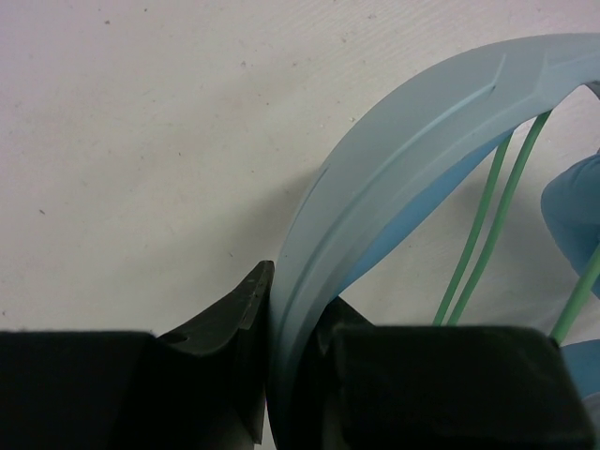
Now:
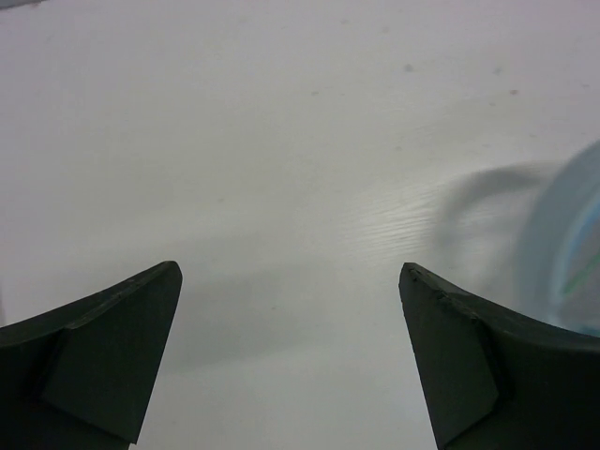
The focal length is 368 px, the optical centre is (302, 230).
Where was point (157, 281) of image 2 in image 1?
on the gripper
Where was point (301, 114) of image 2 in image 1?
[118, 50]
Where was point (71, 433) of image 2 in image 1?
on the gripper
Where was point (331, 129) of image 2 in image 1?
[164, 59]
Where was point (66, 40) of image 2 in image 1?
out of view
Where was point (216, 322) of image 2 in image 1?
hidden
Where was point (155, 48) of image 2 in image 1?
out of view
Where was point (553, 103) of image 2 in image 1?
out of view
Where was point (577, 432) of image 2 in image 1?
on the gripper
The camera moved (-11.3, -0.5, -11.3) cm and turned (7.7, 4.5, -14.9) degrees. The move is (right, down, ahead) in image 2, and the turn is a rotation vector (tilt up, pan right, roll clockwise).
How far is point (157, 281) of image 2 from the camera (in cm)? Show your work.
Match in image 1: it moves with the camera, so can't triangulate
Depth by eye ~ 12.9 cm
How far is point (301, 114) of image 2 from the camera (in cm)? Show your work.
Match in image 1: (118, 50)
Lens distortion: small
With the camera's turn undone = (118, 50) rotated by (-7.7, -4.5, 14.9) degrees = (140, 59)
Shift in x = 140 - 301 = -161 px
Pixels from centre = 140 - 302 = -162 px
Depth = (focal length * move right - pixels from centre * move ahead) / shift = (368 * (-11.3) - (-162) * (-11.3)) / (-161) = (-4158.4 - 1830.6) / (-161) = -5989 / (-161) = 37.2 cm
